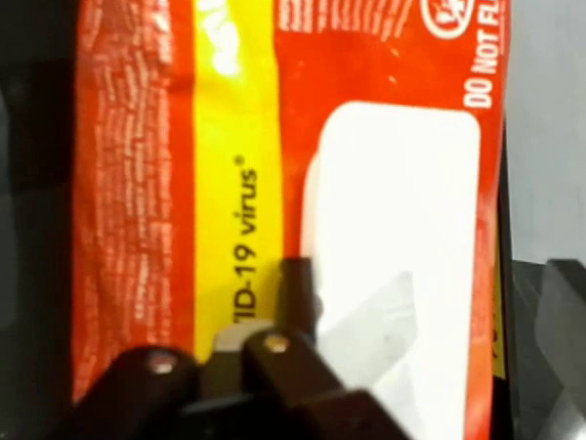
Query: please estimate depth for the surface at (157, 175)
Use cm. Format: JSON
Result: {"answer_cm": 15.3}
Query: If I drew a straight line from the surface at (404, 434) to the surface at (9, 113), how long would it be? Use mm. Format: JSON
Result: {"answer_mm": 131}
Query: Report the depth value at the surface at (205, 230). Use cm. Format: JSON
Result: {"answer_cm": 15.5}
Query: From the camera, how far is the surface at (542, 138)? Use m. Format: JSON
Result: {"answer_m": 0.362}
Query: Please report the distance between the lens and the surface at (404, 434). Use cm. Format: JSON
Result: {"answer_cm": 9.2}
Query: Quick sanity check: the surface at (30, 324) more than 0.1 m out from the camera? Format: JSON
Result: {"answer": true}
